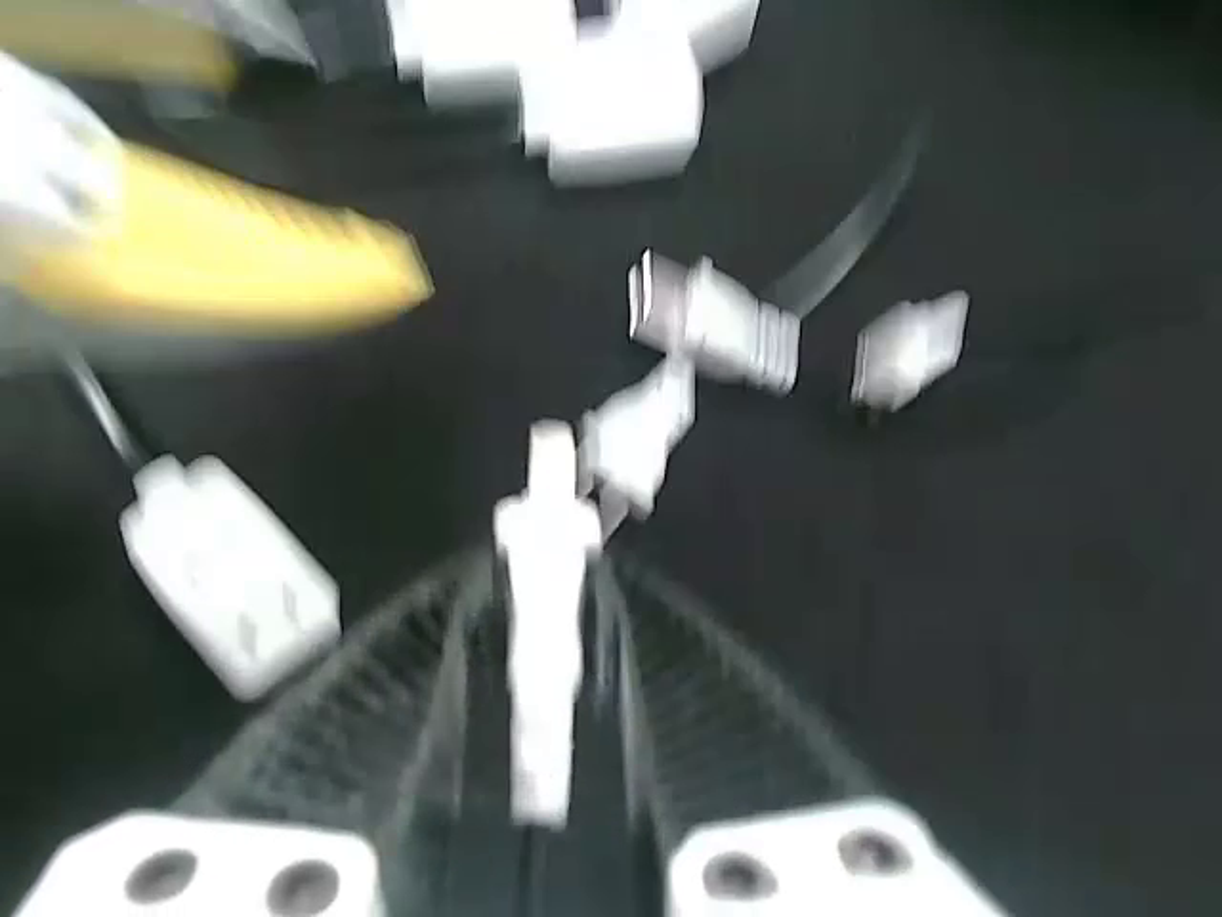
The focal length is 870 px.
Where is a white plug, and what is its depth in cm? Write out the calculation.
Pixel: (218, 562)
Edge pixels: (143, 468), (303, 662)
Span in pixels = √((303 − 143)² + (662 − 468)²) = 251 px
Physical span ≈ 6.6 cm
Depth = focal length × physical span ÷ span in pixels = 870 × 6.6 ÷ 251 = 22.9 cm
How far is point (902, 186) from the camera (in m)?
0.31
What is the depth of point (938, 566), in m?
0.27
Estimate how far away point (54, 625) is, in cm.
21.4
